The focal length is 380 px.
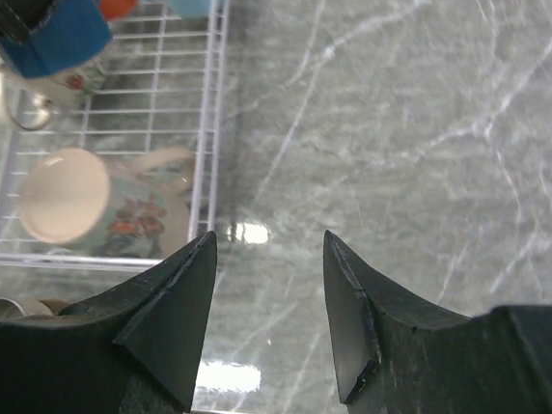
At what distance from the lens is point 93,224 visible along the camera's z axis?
0.27 metres

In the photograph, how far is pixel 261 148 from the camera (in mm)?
467

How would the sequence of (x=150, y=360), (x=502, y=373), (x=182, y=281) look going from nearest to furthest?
(x=502, y=373)
(x=150, y=360)
(x=182, y=281)

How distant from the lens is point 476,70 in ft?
1.49

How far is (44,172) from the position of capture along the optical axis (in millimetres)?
287

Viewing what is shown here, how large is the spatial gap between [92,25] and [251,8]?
0.28m

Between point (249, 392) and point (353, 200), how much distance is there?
23.8 cm

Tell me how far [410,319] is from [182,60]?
517 millimetres

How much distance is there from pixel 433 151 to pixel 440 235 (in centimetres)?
10.0

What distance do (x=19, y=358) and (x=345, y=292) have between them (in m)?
0.07

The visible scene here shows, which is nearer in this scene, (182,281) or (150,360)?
(150,360)

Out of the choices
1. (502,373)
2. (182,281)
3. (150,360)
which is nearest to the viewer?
(502,373)

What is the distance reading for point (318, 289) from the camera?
420 mm

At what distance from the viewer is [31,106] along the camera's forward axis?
0.53 m

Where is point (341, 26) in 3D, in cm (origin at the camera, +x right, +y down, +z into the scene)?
(8.6, -23.8, 49.1)

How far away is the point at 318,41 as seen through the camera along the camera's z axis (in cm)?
49.0

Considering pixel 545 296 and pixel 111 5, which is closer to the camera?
pixel 545 296

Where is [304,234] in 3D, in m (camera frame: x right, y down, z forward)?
(0.033, 0.031, 0.436)

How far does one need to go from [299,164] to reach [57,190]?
0.857 ft

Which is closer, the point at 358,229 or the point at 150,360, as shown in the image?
the point at 150,360

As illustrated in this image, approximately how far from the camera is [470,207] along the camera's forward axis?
41.8cm

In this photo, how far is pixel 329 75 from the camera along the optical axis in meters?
0.48

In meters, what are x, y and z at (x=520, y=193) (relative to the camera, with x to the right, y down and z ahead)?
(0.272, -0.015, 0.414)
